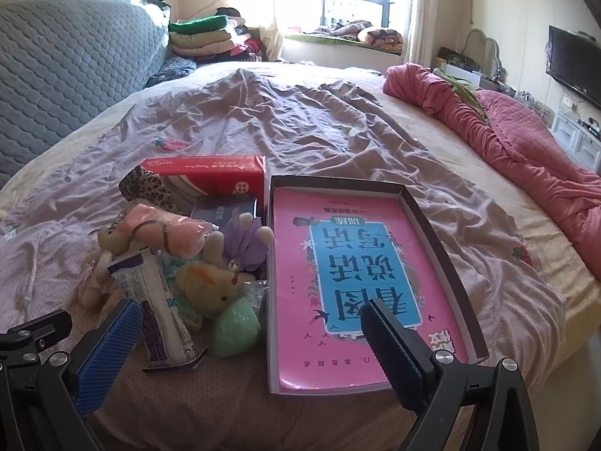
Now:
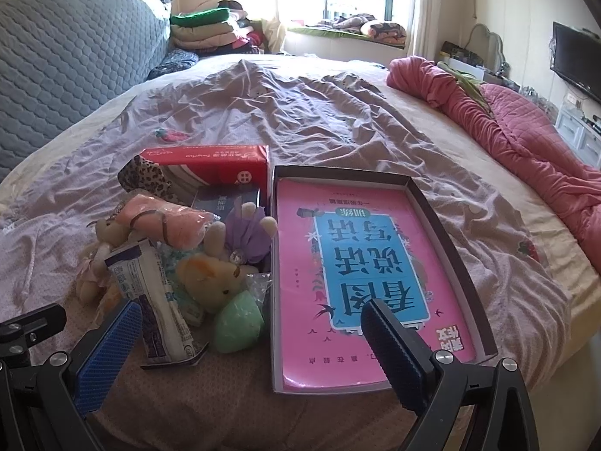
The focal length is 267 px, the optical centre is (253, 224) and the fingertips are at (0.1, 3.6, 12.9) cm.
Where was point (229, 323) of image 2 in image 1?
[227, 328]
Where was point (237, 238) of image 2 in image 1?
[235, 247]
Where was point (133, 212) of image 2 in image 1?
[134, 222]
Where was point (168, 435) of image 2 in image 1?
[168, 436]
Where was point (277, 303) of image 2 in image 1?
[273, 309]
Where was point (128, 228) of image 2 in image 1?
[129, 237]
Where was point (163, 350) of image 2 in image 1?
[164, 354]
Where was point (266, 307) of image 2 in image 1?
[263, 313]
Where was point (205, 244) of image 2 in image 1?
[204, 253]
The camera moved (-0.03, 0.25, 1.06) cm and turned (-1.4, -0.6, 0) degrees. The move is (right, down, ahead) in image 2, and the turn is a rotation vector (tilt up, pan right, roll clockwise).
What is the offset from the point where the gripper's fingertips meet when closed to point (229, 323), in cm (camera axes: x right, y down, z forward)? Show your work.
Match in image 1: (227, 328)
Lens distortion: small
With the camera's turn undone = (227, 328) rotated by (1.4, 0.6, 0) degrees = (230, 320)
Parallax in y = 320 − 323 = -3 px, too small to triangulate
Estimated depth ≈ 20.3 cm
Right of the camera ≈ -1.9 cm
Down from the camera ≈ 7.9 cm
From the fingertips = (right, down, depth) − fingertips = (-1.9, 7.9, 20.3) − (0.1, 3.6, 12.9) = (-2.0, 4.3, 7.4) cm
Between the fingers? no
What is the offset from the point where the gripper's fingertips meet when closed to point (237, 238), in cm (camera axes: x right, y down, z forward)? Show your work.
Match in image 1: (235, 247)
Lens distortion: small
With the camera's turn undone = (235, 247) rotated by (1.4, 0.6, 0) degrees = (238, 240)
Parallax in y = 240 − 238 = 2 px, too small to triangulate
Estimated depth ≈ 22.6 cm
Right of the camera = (x − centre x) × depth / focal length = (237 − 253) × 22.6 / 267 = -1.4 cm
Down from the camera = (y − centre y) × depth / focal length = (238 − 224) × 22.6 / 267 = 1.2 cm
From the fingertips = (right, down, depth) − fingertips = (-1.4, 1.2, 22.6) − (0.1, 3.6, 12.9) = (-1.5, -2.4, 9.7) cm
Between the fingers? no
